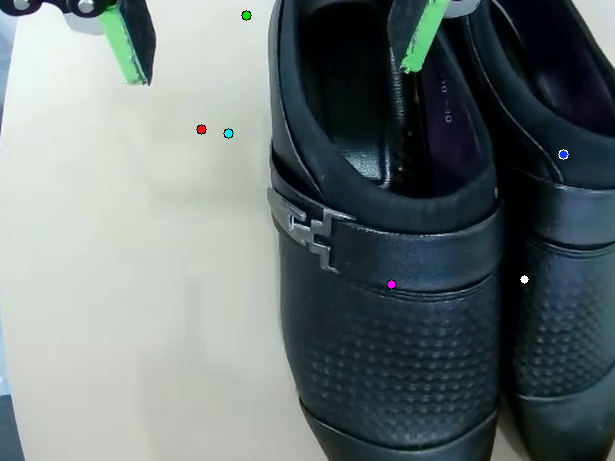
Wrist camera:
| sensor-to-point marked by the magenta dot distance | 15 centimetres |
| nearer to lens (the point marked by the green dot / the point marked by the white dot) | the point marked by the white dot |
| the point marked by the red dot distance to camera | 21 centimetres |
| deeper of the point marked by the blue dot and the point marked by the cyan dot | the point marked by the cyan dot |
